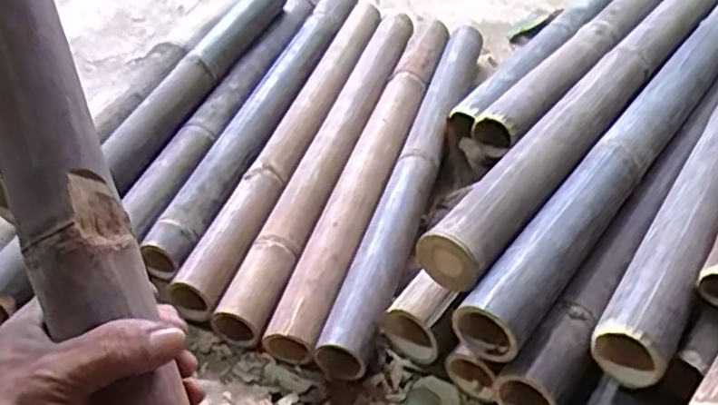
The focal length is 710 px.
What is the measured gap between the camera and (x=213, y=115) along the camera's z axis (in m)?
0.93

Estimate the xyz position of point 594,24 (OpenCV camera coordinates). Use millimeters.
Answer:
(357, -270, 1078)

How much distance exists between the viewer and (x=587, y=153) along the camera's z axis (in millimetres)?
778

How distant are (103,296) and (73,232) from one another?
3.6cm

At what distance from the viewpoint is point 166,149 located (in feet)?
2.86

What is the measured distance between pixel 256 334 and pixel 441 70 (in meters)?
0.51

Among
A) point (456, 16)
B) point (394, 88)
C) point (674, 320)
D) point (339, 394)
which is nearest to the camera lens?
point (674, 320)

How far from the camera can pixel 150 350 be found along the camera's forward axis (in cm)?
35.3

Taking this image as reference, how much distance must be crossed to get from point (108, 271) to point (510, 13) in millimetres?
1067

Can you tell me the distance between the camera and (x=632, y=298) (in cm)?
61.0

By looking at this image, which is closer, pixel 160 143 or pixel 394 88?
pixel 160 143

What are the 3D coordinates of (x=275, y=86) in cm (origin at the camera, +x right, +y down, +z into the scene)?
(-11.6, -16.1, 98.6)

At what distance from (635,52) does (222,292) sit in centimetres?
61.9

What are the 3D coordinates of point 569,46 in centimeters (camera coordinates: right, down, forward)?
(30.4, -22.4, 102.5)

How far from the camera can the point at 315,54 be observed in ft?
3.48

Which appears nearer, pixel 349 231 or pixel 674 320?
pixel 674 320

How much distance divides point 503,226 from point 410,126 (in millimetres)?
309

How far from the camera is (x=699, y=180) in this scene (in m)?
0.73

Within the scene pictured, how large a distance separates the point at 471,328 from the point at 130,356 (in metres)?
0.35

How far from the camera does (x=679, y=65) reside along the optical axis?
3.052 feet

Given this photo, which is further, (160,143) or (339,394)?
(160,143)

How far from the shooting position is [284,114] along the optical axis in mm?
944

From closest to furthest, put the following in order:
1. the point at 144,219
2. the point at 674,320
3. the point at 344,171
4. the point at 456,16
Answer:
the point at 674,320, the point at 144,219, the point at 344,171, the point at 456,16
